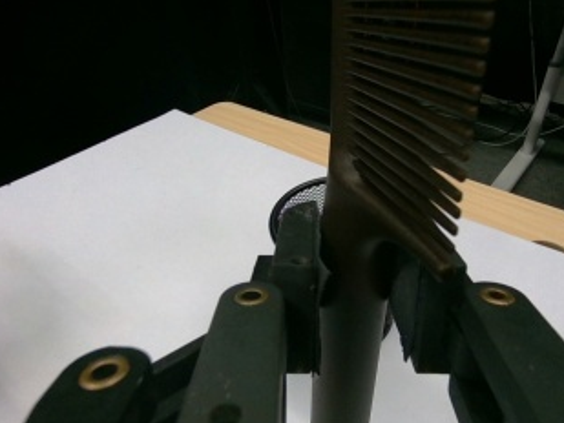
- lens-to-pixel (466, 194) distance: 433 millimetres.
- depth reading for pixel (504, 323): 61 millimetres.
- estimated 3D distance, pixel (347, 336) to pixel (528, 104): 1981 millimetres.
